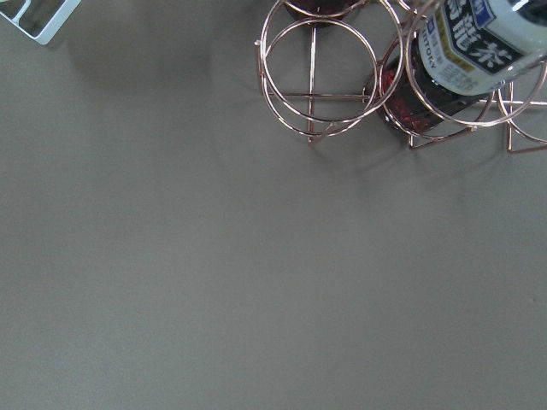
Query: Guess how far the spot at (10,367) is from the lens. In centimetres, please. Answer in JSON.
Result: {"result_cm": 35}
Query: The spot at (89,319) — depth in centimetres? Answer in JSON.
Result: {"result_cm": 35}
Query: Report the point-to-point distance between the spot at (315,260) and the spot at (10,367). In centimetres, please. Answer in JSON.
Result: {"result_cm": 29}
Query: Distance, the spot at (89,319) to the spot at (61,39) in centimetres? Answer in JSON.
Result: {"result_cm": 25}
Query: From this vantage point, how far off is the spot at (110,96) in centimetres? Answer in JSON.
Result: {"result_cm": 35}
